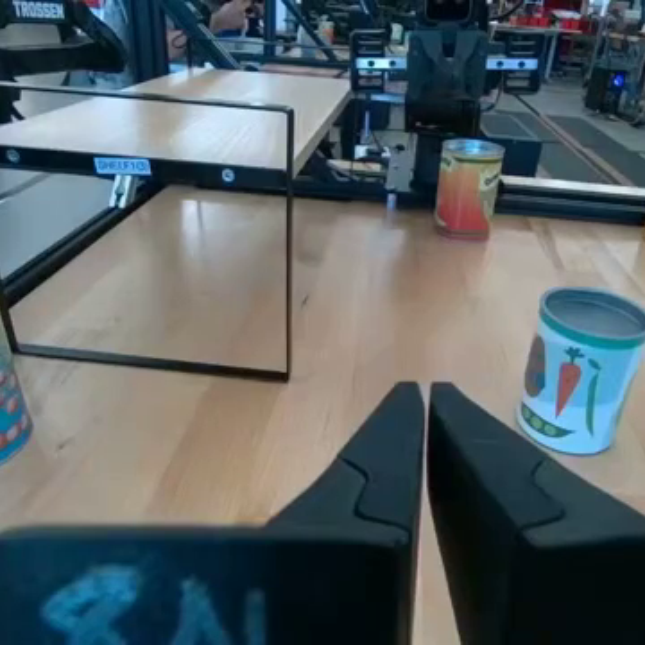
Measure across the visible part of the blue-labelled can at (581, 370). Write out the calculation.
Real size ≈ 5.8 cm
Edge pixels: (529, 353), (627, 386)
Size in the image = √((627 − 529)² + (386 − 353)²) = 103 px
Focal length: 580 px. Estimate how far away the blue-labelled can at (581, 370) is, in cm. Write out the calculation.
Distance = focal length × real size ÷ size in the image = 580 × 5.8 ÷ 103 = 32.7 cm
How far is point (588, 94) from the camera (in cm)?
489.0
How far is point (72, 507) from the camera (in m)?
0.295
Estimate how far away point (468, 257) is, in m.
0.621
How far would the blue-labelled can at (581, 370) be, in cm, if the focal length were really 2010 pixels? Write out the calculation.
Distance = focal length × real size ÷ size in the image = 2010 × 5.8 ÷ 103 = 113.2 cm
